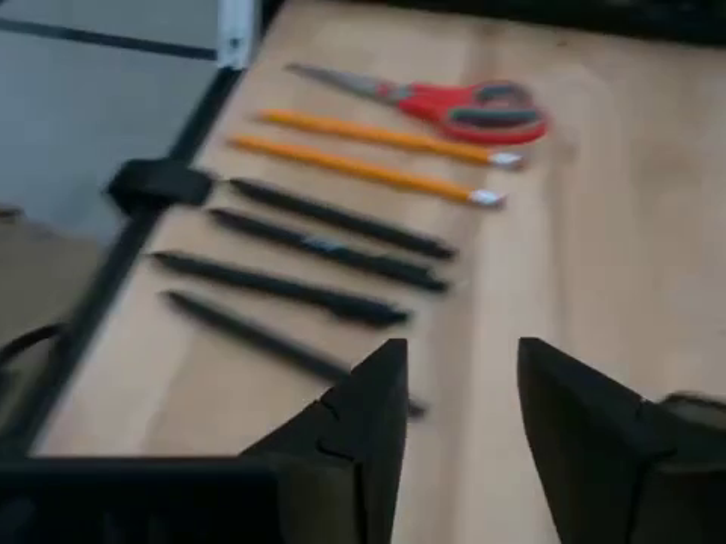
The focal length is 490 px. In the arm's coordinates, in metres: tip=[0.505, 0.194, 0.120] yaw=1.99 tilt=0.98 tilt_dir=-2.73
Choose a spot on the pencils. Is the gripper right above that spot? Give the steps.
Pencils: at (363, 171)
Where the gripper would land: (435, 481)
Error right in the picture: about -0.040 m
Error up in the picture: about 0.175 m
Picture right, in the arm's axes = (cos(yaw), sin(yaw)) = (cos(1.99), sin(1.99)) = (-0.407, 0.913)
Picture up, in the arm's axes = (-sin(yaw), cos(yaw)) = (-0.913, -0.407)
Move = error right * picture right + error up * picture up = -0.040 * (-0.407, 0.913) + 0.175 * (-0.913, -0.407) = (-0.143, -0.108) m
New position = tip + move = (0.505, 0.194) + (-0.143, -0.108) = (0.362, 0.086) m
Length of the move = sqrt((-0.143)^2 + (-0.108)^2) = 0.179 m
Lined up (within 0.02 m)? 0.179 >= 0.02, so no
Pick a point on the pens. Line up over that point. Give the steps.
Pens: at (313, 250)
Where the gripper would land: (435, 481)
Error right in the picture: about -0.063 m
Error up in the picture: about 0.114 m
Picture right, in the arm's axes = (cos(yaw), sin(yaw)) = (cos(1.99), sin(1.99)) = (-0.407, 0.913)
Picture up, in the arm's axes = (-sin(yaw), cos(yaw)) = (-0.913, -0.407)
Move = error right * picture right + error up * picture up = -0.063 * (-0.407, 0.913) + 0.114 * (-0.913, -0.407) = (-0.078, -0.104) m
New position = tip + move = (0.505, 0.194) + (-0.078, -0.104) = (0.427, 0.090) m
Length of the move = sqrt((-0.078)^2 + (-0.104)^2) = 0.130 m
Lined up already (within 0.02 m)? 0.130 >= 0.02, so no
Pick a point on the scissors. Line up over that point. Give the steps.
Scissors: at (442, 103)
Where the gripper would land: (435, 481)
Error right in the picture: about 0.010 m
Error up in the picture: about 0.233 m
Picture right, in the arm's axes = (cos(yaw), sin(yaw)) = (cos(1.99), sin(1.99)) = (-0.407, 0.913)
Picture up, in the arm's axes = (-sin(yaw), cos(yaw)) = (-0.913, -0.407)
Move = error right * picture right + error up * picture up = 0.010 * (-0.407, 0.913) + 0.233 * (-0.913, -0.407) = (-0.217, -0.086) m
New position = tip + move = (0.505, 0.194) + (-0.217, -0.086) = (0.288, 0.108) m
Length of the move = sqrt((-0.217)^2 + (-0.086)^2) = 0.233 m
Lined up already (within 0.02 m)? 0.233 >= 0.02, so no
